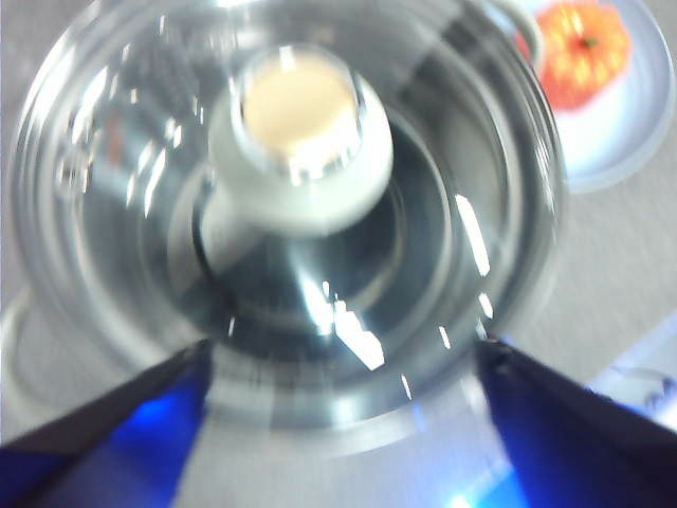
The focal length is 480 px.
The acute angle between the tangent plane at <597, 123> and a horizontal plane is 1°.
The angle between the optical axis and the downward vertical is 12°.
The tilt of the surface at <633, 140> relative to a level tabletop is 25°.
